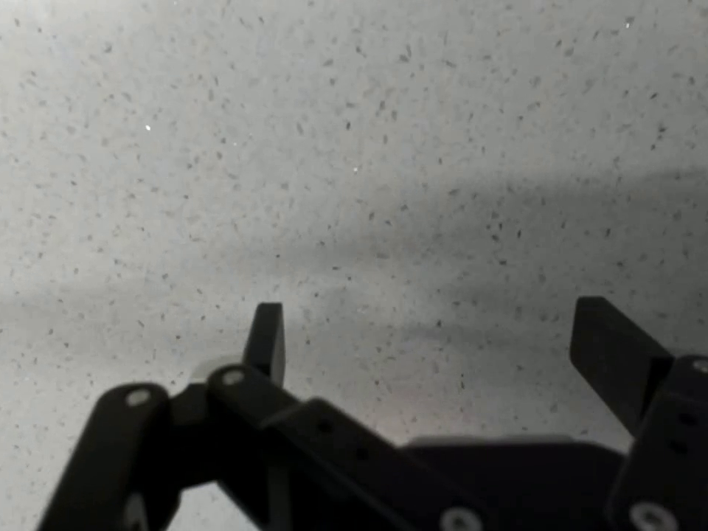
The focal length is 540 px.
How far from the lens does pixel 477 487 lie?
0.287ft

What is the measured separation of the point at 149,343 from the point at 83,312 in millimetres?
30

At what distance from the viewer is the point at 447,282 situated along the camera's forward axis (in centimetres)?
20.1

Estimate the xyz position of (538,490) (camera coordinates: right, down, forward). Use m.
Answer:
(0.029, 0.036, 0.088)

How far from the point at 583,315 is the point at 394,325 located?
0.071 m

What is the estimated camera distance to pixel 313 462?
0.085 m

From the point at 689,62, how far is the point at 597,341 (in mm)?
92

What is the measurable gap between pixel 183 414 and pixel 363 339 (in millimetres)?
107

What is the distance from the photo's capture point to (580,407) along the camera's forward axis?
0.212 m

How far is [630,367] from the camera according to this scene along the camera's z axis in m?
0.134

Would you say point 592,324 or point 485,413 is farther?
point 485,413

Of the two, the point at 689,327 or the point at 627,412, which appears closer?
the point at 627,412

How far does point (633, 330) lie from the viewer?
139mm

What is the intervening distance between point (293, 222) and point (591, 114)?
10.6 cm

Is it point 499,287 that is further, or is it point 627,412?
point 499,287

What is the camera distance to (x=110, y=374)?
22.7 centimetres

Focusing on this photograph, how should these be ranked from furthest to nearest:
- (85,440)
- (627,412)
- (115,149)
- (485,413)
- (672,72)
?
1. (485,413)
2. (115,149)
3. (672,72)
4. (627,412)
5. (85,440)

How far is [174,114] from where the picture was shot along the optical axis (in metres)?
0.190

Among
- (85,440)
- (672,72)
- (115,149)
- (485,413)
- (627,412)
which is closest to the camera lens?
(85,440)

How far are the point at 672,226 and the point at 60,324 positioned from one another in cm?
23.6

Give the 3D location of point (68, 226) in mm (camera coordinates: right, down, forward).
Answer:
(-112, -15, 208)

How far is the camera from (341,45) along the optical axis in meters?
0.178

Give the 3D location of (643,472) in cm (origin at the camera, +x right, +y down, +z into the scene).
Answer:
(4.2, 3.0, 8.2)
